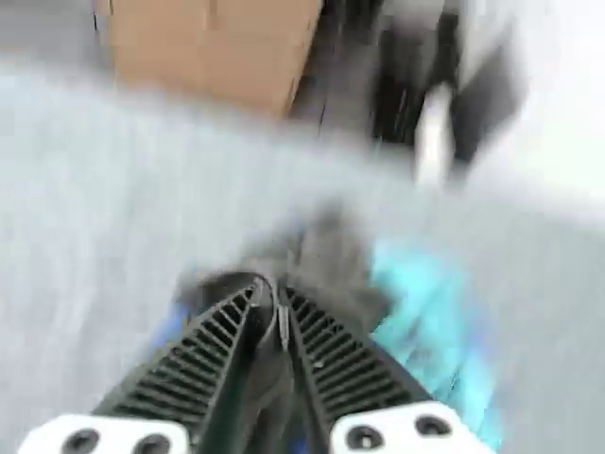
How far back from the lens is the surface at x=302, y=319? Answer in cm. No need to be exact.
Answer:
11 cm, roughly.
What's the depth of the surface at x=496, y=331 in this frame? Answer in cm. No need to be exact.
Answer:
42 cm.
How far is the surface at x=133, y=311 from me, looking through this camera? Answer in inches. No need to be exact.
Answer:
15 in or so.
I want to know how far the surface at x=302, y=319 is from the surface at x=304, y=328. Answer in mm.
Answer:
I'd say 5 mm.
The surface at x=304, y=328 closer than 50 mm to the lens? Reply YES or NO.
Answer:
NO
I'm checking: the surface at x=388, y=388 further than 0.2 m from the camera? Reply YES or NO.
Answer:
NO
